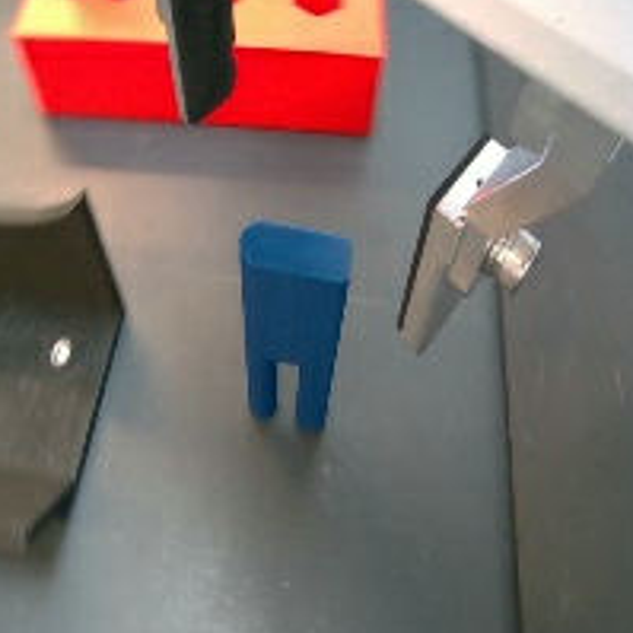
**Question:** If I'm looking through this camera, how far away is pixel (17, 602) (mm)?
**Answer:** 211 mm

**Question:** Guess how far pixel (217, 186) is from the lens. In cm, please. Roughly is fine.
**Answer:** 31 cm

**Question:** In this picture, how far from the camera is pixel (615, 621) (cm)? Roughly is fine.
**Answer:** 20 cm

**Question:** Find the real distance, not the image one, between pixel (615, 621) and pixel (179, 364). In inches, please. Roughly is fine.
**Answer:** 8 in

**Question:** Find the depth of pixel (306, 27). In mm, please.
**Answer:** 303 mm

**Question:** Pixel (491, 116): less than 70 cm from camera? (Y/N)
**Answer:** Y

